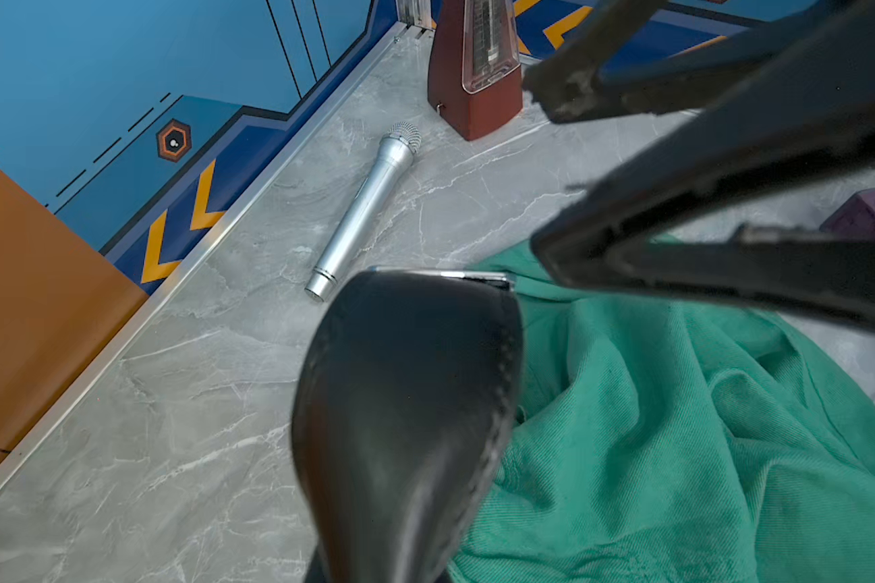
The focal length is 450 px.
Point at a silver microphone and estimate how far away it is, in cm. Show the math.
Position in the image: (399, 145)
Edge pixels: (317, 300), (410, 124)
Size in the image = √((410 - 317)² + (300 - 124)²) = 199 px
Actual size ≈ 23.8 cm
Distance = focal length · actual size / size in the image = 450 · 23.8 / 199 = 53.8 cm
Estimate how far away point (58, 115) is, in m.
0.41
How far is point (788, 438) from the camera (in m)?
0.30
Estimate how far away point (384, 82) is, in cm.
67.8
